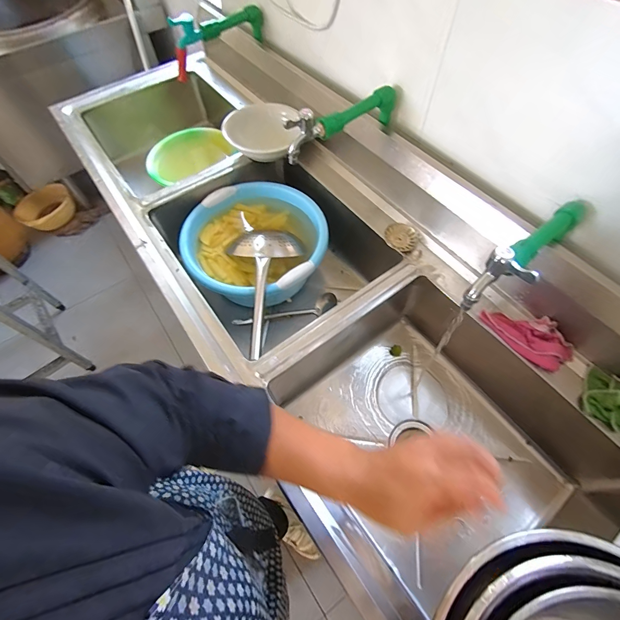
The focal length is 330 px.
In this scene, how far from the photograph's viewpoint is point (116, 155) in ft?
3.667

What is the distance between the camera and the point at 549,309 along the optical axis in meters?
0.616

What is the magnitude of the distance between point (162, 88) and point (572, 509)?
60.09 inches

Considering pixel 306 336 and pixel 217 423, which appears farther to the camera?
pixel 306 336

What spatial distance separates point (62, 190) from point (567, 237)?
194.0 cm

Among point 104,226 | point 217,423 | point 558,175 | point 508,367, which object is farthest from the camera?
point 104,226

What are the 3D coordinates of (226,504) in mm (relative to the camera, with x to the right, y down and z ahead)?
(-119, 277, 473)

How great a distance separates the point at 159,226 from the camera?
80.7 cm

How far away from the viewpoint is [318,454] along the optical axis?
1.084ft

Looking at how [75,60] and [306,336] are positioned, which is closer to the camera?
[306,336]

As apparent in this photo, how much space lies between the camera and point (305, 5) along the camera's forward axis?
73.9 centimetres

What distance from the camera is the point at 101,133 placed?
1.074m

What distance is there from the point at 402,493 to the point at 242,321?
63.8 cm

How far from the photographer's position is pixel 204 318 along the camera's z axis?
2.157 ft

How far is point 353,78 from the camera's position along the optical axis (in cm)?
75.6

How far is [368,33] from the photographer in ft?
2.191

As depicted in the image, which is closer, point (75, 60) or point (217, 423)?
point (217, 423)

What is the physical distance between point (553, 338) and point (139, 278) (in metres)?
1.648

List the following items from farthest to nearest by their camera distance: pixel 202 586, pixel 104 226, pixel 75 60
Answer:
pixel 104 226
pixel 75 60
pixel 202 586

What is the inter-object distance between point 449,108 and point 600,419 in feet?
1.954

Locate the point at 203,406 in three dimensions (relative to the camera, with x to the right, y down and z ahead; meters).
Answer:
(-0.102, 0.092, 0.318)

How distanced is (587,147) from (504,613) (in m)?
0.615

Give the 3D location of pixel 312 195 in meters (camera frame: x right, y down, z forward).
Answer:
(0.008, -0.319, 0.930)
